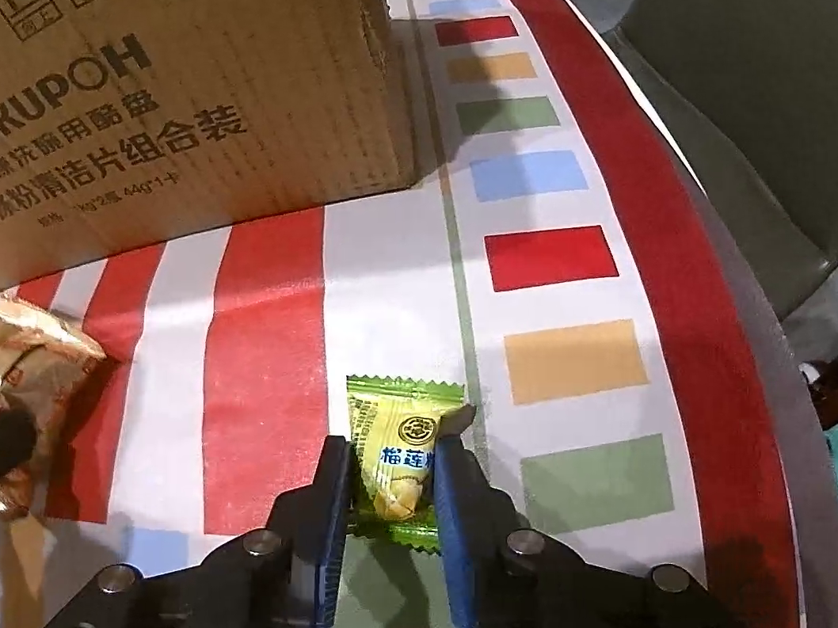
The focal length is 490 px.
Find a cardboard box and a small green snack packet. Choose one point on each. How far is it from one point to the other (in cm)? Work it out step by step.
Cardboard box: at (153, 46), depth ≈ 10.4 cm
Small green snack packet: at (394, 417), depth ≈ 12.2 cm
Gap in the image plane ≈ 11.7 cm
Depth gap = 12.2 - 10.4 = 1.8 cm
Straight-line distance = √(gap in the image plane² + depth gap²) = √(11.7² + 1.8²) = 11.8 cm
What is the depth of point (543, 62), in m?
0.20
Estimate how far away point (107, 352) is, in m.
0.17
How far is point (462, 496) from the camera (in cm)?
9.5
